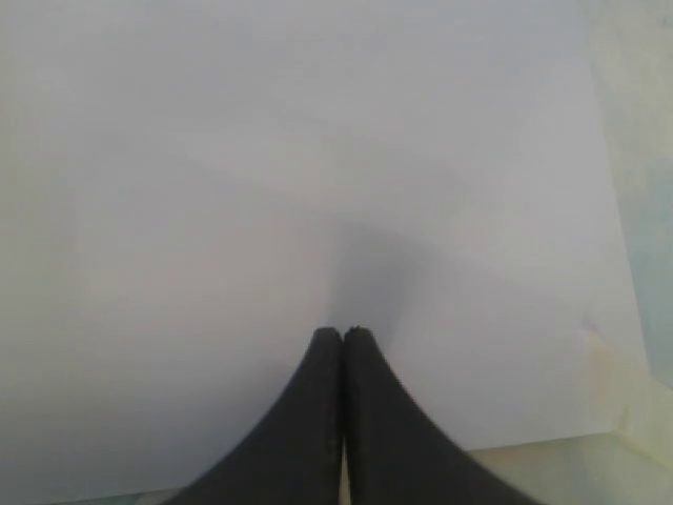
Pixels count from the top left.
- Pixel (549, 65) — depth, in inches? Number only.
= 6.7
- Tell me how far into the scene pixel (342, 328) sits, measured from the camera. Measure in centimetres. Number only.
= 13.1
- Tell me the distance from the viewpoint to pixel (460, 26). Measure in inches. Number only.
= 6.5
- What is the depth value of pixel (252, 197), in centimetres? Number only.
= 13.4
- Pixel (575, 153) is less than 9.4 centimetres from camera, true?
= No.
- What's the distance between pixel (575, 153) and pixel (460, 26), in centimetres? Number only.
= 5.4
